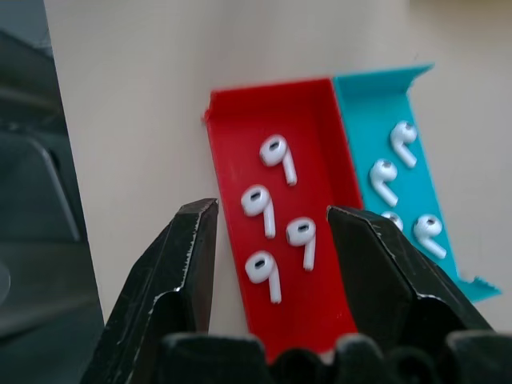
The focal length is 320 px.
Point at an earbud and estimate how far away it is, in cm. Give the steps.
Location: (274, 151)
Edges: (268, 166), (291, 156)
Apparent span = sqrt((291 - 268)^2 + (166 - 156)^2) = 25 px
Actual span ≈ 1.5 cm
Distance from the camera = focal length * actual span / apparent span = 320 * 1.5 / 25 = 19.2 cm
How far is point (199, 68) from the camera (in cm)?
20.1
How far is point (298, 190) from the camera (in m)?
0.20
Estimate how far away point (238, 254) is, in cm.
18.5
